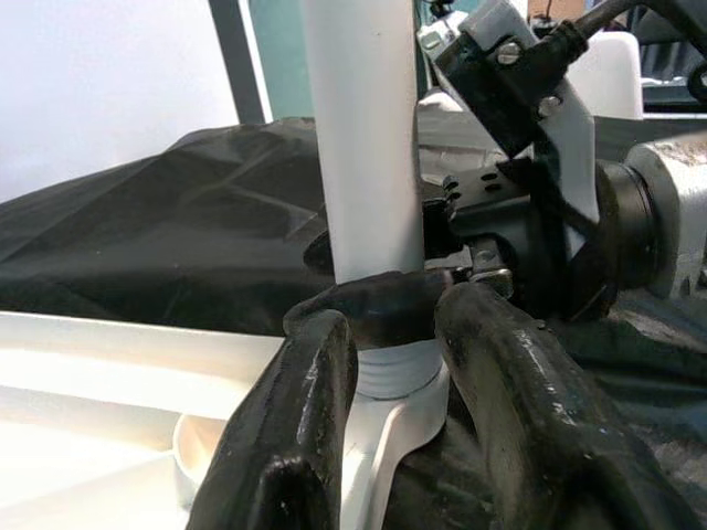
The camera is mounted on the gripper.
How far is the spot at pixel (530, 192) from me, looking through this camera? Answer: 15.2 centimeters
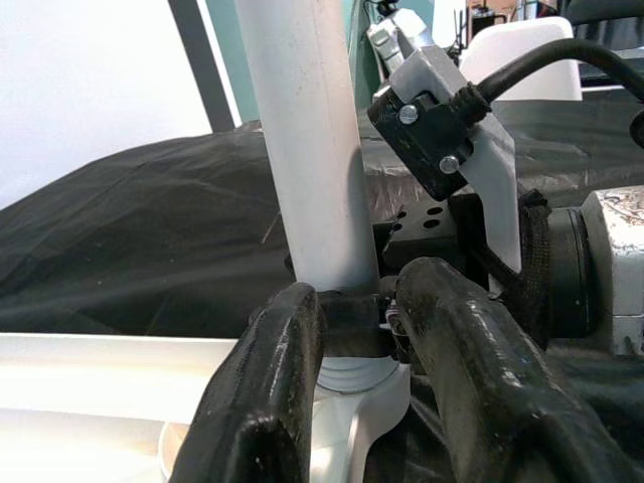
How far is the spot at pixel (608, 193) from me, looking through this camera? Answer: 13.5 centimeters
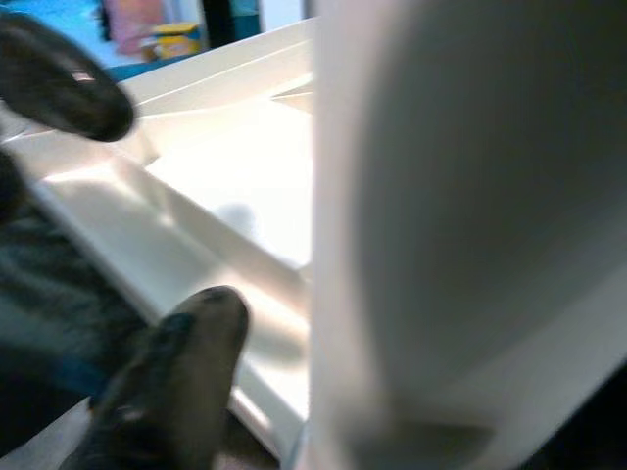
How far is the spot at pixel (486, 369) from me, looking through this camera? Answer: 6.1 centimeters
